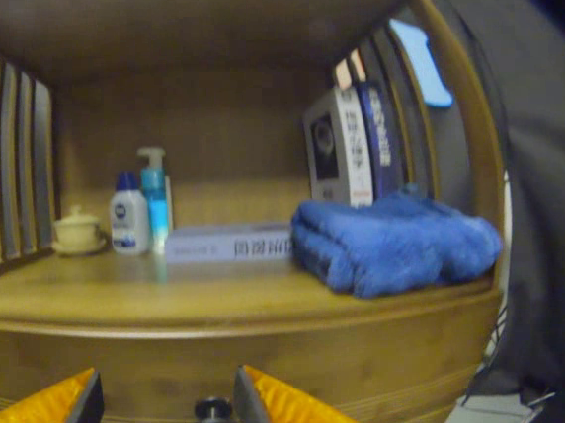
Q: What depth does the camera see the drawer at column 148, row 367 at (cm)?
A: 16.9 cm
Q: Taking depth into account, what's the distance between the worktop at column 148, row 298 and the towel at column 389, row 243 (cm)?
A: 19.0 cm
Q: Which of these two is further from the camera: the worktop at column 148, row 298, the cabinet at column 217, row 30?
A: The cabinet
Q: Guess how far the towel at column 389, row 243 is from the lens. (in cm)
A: 23.8 cm
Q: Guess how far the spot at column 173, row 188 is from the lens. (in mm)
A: 527 mm
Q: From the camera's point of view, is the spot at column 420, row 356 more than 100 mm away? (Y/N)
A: Y
